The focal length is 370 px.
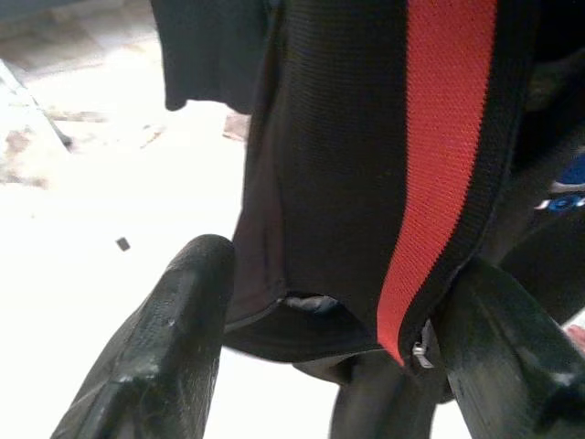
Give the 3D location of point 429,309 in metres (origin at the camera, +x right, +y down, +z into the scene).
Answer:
(0.031, 0.020, 0.086)

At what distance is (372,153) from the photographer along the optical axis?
0.082m

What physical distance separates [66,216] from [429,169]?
3.379ft

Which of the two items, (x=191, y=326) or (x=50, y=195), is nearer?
(x=191, y=326)

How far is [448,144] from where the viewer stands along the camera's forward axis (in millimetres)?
69

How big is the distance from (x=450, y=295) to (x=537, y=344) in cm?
2.2

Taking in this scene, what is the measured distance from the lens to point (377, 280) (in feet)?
0.317

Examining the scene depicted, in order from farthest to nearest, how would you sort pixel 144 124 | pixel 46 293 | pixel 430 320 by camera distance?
pixel 144 124 > pixel 46 293 > pixel 430 320

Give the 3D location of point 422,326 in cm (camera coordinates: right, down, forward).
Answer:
(3.1, 2.5, 9.1)

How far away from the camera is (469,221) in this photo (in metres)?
0.070

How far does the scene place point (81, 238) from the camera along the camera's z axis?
34.93 inches

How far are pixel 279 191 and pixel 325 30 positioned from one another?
0.172 feet

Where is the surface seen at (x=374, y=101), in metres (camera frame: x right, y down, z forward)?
(0.016, -0.025, 0.076)

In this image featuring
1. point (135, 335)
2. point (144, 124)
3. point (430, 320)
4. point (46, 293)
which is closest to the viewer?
point (135, 335)

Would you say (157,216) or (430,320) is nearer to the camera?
(430,320)

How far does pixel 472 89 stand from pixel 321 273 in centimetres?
7.0

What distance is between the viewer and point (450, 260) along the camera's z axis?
0.251ft

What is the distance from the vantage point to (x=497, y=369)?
2.58 inches

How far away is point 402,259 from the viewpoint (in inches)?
3.31

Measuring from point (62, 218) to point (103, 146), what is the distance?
236 millimetres

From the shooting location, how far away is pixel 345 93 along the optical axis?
3.09 inches

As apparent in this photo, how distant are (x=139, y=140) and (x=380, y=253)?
1.088m

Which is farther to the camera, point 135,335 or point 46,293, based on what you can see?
point 46,293
